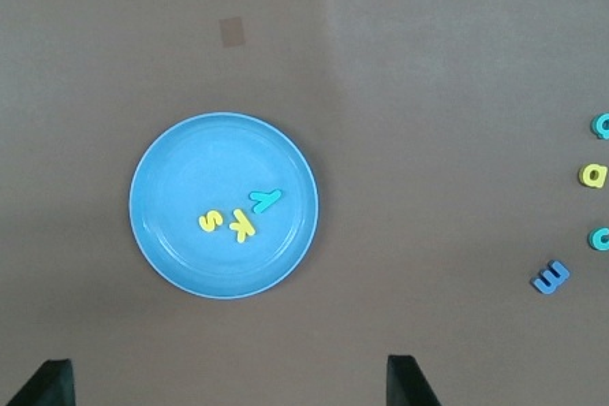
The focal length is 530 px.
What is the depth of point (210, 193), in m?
0.571
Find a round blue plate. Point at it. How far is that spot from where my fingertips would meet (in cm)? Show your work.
Where the fingertips would meet: pixel (233, 367), depth: about 16.4 cm
Round blue plate: pixel (167, 230), depth: about 57.4 cm
Ahead = object depth - fingertip depth = 57.4 - 16.4 = 41.0 cm
Right of the fingertips: about -9.7 cm
Down from the fingertips: about 0.6 cm
Straight-line distance = sqrt(ahead^2 + right^2 + down^2) = sqrt(41.0^2 + (-9.7)^2 + 0.6^2) = 42.1 cm
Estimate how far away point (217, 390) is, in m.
0.599
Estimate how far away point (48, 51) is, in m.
0.562
